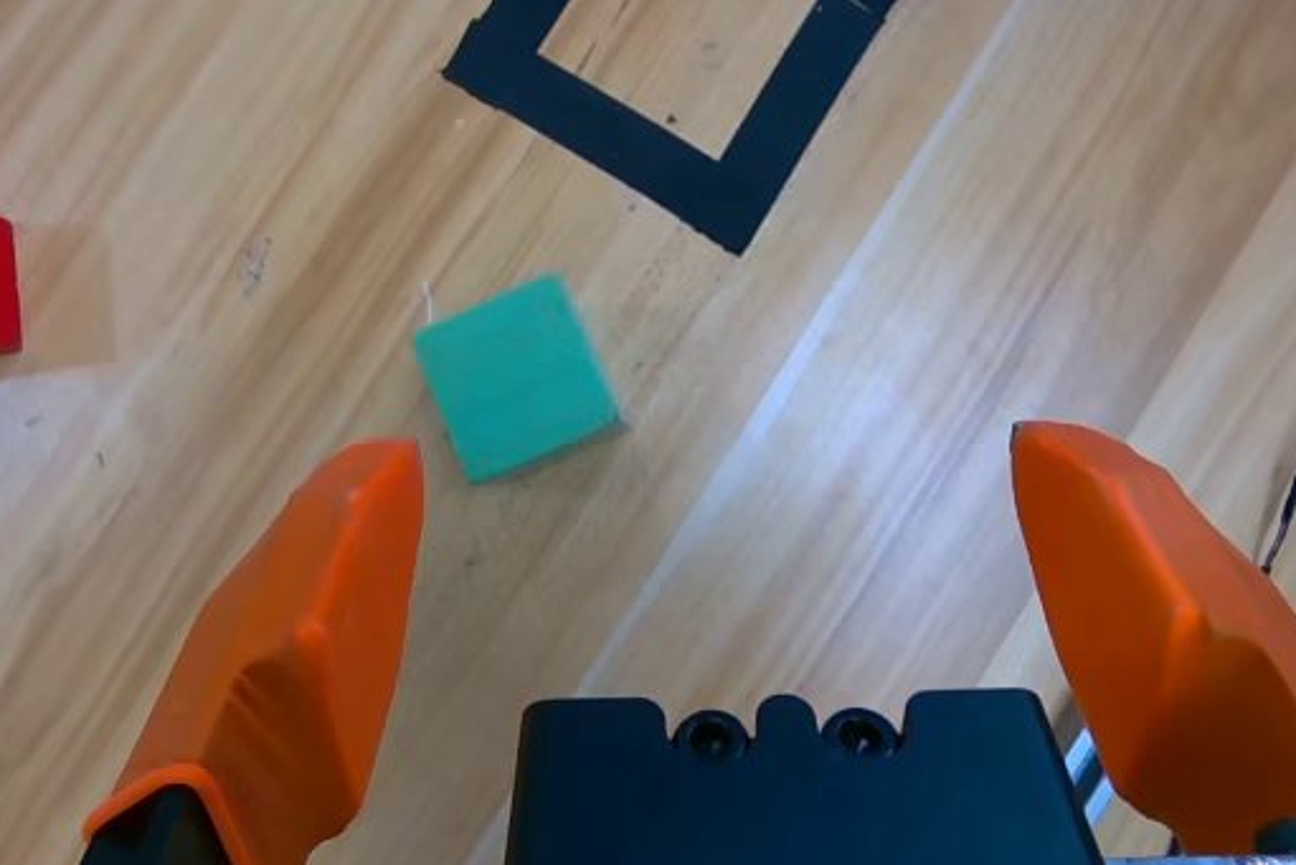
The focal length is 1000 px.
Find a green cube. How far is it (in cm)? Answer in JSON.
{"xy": [511, 366], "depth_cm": 24.4}
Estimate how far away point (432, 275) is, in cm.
28.8
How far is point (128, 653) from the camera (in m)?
0.283
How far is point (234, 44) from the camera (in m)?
0.296
